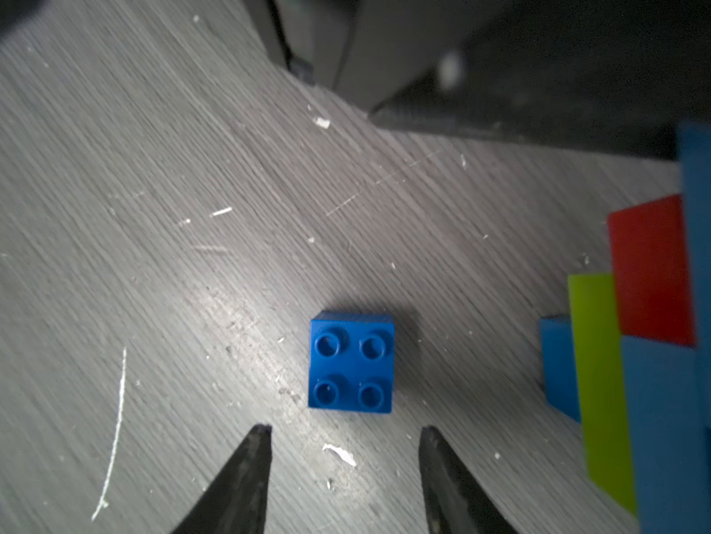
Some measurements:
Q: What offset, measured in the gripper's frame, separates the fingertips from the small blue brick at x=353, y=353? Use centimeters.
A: 0.3 cm to the left, 1.5 cm up, 2.0 cm forward
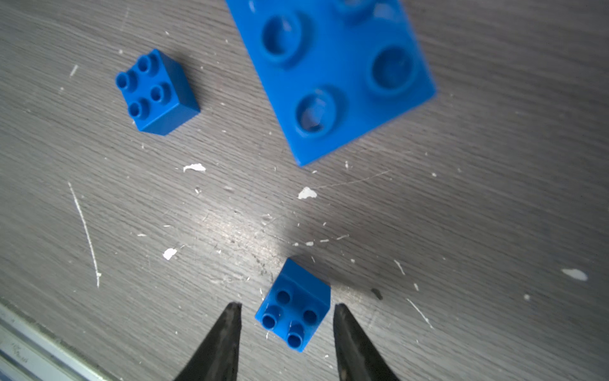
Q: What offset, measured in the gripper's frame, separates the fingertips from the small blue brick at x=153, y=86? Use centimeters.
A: 7.7 cm to the left, 8.4 cm up, 6.0 cm forward
